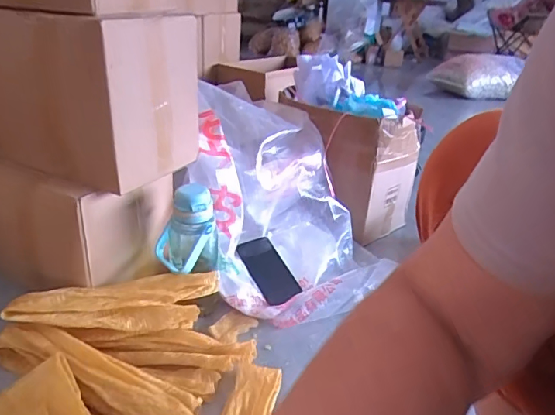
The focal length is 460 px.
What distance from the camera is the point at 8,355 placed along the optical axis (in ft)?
2.395

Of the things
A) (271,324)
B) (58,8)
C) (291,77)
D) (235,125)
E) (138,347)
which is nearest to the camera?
(58,8)

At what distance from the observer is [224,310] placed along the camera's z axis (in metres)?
0.886

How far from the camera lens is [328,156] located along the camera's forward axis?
1.055 metres

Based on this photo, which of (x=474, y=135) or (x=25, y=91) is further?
(x=25, y=91)

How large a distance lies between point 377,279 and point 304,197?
0.246 meters

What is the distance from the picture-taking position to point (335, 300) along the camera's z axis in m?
0.892

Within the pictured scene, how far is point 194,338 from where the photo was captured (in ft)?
2.492

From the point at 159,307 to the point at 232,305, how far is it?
0.521ft

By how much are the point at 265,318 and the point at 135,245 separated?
27.6 cm

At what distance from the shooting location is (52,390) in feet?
2.104

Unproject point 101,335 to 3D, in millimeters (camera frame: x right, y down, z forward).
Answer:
(-285, 207, 750)

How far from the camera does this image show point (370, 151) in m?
1.069

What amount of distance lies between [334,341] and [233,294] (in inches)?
24.03

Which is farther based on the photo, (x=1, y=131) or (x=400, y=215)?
(x=400, y=215)

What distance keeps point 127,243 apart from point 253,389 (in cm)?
34.4

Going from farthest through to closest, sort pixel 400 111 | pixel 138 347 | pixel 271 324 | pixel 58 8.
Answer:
pixel 400 111 → pixel 271 324 → pixel 138 347 → pixel 58 8

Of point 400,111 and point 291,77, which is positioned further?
point 291,77

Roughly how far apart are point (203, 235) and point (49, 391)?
1.038ft

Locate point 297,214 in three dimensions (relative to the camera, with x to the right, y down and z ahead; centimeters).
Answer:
(4.6, 1.5, 109.2)

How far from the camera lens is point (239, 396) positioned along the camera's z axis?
0.685 meters

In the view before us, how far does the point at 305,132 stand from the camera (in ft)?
3.509

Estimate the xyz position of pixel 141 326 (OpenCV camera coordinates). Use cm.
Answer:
(-22.3, 19.5, 76.3)
